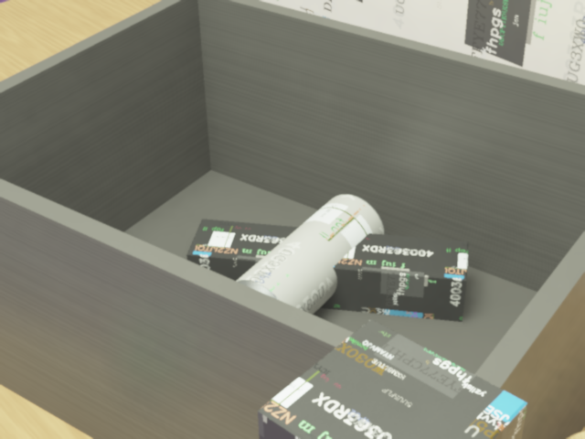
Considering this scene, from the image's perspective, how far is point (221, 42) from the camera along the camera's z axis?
0.79 metres

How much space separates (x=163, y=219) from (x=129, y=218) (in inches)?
1.16

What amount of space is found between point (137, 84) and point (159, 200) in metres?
0.11

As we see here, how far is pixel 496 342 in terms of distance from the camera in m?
0.69

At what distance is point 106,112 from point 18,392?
217 mm

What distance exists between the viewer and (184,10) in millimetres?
775

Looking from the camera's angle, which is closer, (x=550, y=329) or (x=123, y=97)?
(x=550, y=329)

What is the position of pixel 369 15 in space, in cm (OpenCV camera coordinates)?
(9.0, -23.9, 115.1)

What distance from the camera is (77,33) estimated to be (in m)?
1.13

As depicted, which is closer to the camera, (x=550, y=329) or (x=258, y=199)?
(x=550, y=329)

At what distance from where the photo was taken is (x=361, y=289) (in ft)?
2.30

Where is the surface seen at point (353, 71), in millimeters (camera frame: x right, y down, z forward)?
(45, -109, 729)

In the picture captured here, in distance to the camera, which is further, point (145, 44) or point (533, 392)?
point (145, 44)

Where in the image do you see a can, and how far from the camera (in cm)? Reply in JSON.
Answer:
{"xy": [313, 253], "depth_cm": 69.0}

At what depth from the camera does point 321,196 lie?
812 millimetres

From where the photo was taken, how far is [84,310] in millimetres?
552

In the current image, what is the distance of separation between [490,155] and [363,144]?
107mm

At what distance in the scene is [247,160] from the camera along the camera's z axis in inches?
33.20
